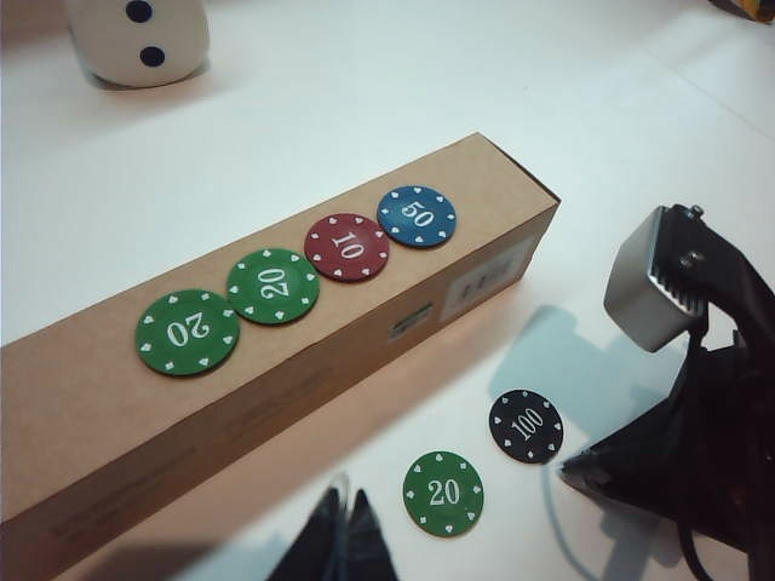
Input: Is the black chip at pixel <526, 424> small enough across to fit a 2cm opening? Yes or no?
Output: no
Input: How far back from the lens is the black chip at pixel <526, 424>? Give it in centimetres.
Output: 28.7
